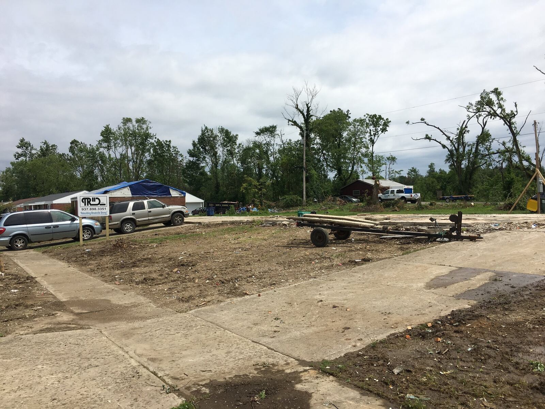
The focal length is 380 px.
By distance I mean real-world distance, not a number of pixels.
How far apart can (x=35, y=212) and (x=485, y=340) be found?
1884cm

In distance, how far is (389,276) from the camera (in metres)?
7.79

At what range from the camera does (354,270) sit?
28.2 feet

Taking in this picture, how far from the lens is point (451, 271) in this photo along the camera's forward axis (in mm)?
7738

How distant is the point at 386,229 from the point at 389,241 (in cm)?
72

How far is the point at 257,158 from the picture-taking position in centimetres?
7094

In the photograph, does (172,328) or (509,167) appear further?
(509,167)

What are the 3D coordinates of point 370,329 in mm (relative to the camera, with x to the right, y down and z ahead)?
(1301, 1648, 4977)

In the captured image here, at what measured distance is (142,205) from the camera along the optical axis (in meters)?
20.9

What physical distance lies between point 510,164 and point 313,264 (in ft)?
145

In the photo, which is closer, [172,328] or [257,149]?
[172,328]

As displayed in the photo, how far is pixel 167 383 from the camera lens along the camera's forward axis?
375 cm

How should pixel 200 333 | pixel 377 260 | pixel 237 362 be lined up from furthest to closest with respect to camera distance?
pixel 377 260 → pixel 200 333 → pixel 237 362

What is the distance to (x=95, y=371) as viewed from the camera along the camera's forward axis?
13.3 ft

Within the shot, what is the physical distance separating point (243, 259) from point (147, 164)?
7273 centimetres

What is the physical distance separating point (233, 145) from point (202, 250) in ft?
215

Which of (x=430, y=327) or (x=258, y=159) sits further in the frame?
(x=258, y=159)

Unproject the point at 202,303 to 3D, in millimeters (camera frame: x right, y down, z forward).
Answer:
(-1257, 1784, 6754)

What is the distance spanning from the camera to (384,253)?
10.3m

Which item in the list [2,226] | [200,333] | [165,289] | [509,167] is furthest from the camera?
[509,167]

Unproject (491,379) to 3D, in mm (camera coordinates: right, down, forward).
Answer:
(2005, 1605, 3449)

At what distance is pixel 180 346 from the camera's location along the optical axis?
188 inches

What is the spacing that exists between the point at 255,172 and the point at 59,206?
107ft
